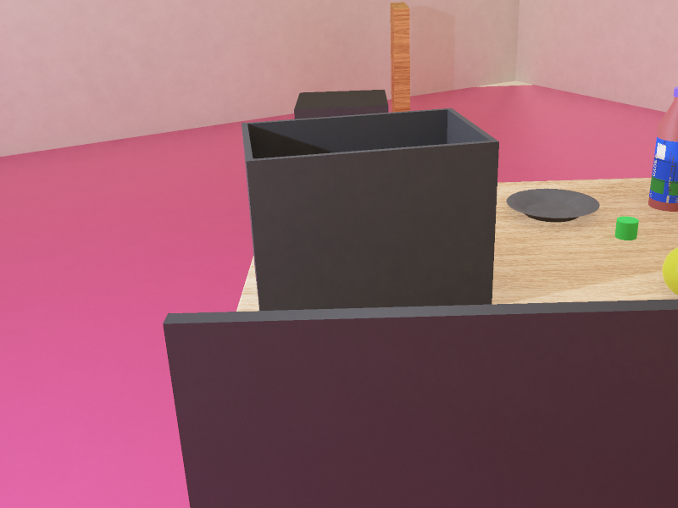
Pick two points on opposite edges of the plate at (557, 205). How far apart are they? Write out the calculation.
True span ~ 15.0 cm
Opposite edges: (508, 205), (599, 205)
Apparent span = 599 - 508 = 91 px
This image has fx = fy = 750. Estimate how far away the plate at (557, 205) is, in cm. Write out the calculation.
Depth = focal length * true span / apparent span = 750 * 15.0 / 91 = 123.6 cm
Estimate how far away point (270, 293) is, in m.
0.918
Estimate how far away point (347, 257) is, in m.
0.915
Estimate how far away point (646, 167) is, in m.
3.535
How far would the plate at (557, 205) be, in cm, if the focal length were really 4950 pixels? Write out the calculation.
Depth = focal length * true span / apparent span = 4950 * 15.0 / 91 = 815.9 cm
